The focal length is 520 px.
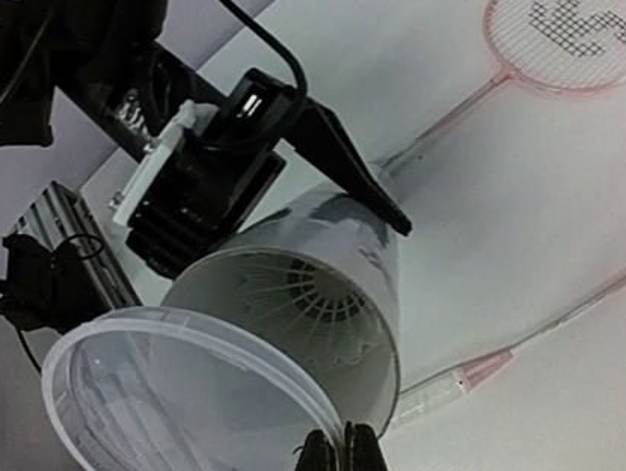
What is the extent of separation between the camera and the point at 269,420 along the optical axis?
111mm

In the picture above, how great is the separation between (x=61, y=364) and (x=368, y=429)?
0.068 metres

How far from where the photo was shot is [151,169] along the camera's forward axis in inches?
6.41

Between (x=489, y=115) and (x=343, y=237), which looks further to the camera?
(x=489, y=115)

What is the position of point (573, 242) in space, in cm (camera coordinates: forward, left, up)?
(43.1, -23.6, -1.0)

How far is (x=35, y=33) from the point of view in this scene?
21.4 centimetres

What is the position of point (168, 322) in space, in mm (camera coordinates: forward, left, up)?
(94, 27, -16)

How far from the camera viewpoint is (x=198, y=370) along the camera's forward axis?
109 mm

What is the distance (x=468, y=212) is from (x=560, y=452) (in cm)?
23.7

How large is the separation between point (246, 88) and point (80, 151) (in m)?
0.540

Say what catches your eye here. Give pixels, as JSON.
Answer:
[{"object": "shuttlecock", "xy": [316, 314]}, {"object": "clear lid", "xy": [172, 427]}]

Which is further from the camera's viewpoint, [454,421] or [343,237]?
[454,421]

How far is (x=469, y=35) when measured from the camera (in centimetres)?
54.6

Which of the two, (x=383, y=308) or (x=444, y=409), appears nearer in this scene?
(x=383, y=308)

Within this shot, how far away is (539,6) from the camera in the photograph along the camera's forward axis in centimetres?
52.4

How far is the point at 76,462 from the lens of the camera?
0.531 m

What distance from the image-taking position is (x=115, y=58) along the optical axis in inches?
9.08

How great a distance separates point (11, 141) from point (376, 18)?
482mm
